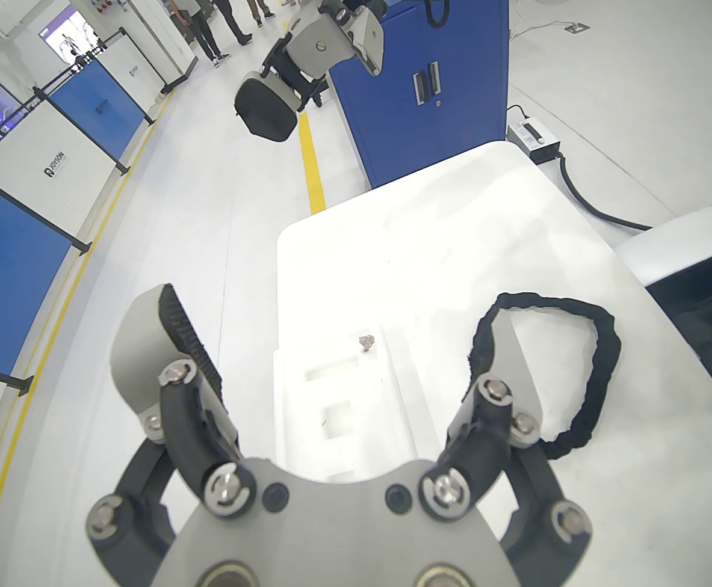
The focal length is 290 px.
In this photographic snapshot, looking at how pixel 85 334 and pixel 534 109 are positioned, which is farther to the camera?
pixel 85 334

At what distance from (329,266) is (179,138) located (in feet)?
12.396

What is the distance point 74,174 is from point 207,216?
2.003 m

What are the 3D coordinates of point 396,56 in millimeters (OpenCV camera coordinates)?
(136, -778, 924)

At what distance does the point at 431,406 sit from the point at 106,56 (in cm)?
568.4

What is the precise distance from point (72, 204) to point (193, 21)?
127.43 inches

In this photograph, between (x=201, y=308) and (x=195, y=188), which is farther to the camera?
(x=195, y=188)

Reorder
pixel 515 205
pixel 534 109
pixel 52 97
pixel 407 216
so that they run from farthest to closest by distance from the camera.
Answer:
pixel 52 97
pixel 534 109
pixel 407 216
pixel 515 205

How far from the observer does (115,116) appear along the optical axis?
3394 millimetres

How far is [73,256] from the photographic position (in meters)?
2.505

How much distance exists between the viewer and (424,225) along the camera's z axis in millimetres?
609

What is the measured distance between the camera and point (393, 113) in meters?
1.080

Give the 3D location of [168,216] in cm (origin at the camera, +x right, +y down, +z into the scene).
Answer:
(-159.1, -65.2, 232.0)

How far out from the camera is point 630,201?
113.0cm

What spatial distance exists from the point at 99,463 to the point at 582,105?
10.052 ft

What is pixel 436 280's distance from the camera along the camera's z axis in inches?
21.07

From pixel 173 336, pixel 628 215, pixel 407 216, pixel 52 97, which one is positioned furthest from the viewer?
pixel 52 97

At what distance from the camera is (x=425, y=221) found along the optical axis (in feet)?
2.014

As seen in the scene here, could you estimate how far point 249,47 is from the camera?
424.1 centimetres

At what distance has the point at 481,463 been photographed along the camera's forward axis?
69 mm

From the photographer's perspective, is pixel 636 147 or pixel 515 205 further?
pixel 636 147

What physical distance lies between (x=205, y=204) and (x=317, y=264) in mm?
2007

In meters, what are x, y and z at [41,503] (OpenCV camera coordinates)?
(-1.662, 1.116, 1.253)
